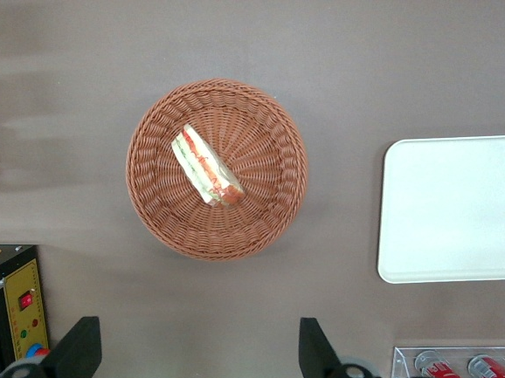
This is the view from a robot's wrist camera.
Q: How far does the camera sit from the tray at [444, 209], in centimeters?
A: It's roughly 60.6 centimeters from the lens.
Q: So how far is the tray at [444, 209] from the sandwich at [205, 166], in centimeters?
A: Around 44.0 centimeters, point to point.
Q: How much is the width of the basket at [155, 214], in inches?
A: 11.4 inches wide.
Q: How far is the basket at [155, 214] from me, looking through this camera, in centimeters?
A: 58.3 centimeters.
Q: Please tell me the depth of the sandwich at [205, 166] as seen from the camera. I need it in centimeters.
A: Depth: 49.5 centimeters.
